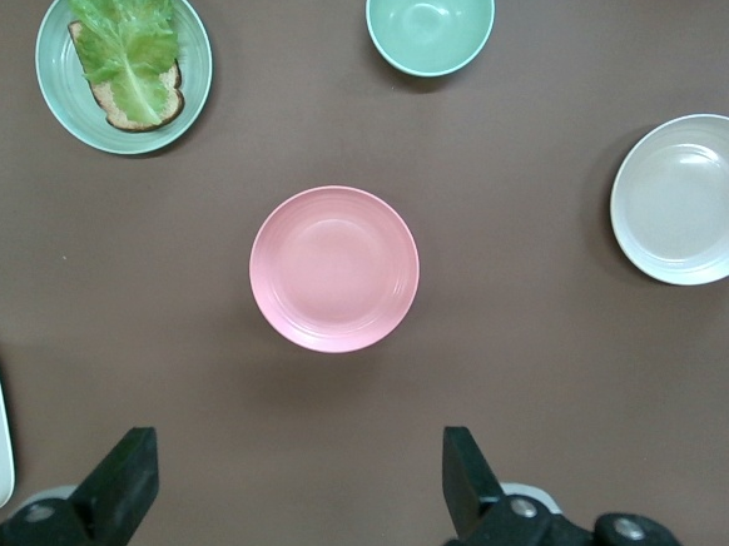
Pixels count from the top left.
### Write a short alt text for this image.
Overhead view of colourful dishes on a brown surface in front of a robot gripper.

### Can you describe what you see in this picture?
Several plates and bowls in pink, pale green and white sit on a brown surface, one holding a slice of bread topped with lettuce, with two dark gripper fingers at the bottom edge.

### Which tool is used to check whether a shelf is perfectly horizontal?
A spirit level.

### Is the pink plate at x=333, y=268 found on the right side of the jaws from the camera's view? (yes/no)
yes

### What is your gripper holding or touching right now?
Nothing, it's empty.

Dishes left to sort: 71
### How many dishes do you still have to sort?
I still have 71 dishes to sort.

